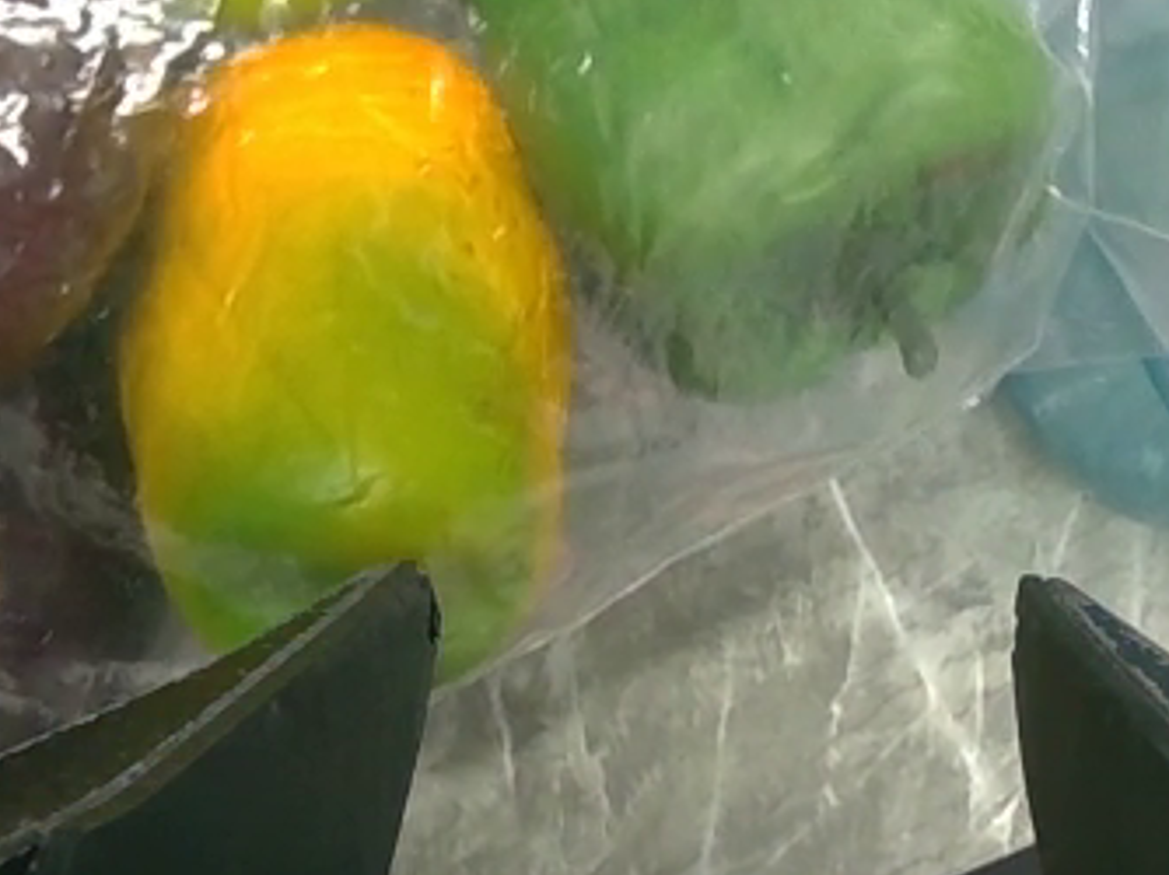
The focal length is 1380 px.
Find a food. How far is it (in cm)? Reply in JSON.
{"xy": [348, 327], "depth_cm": 15.1}
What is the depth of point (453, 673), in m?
0.166
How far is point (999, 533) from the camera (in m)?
0.301
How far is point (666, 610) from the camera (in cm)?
25.8
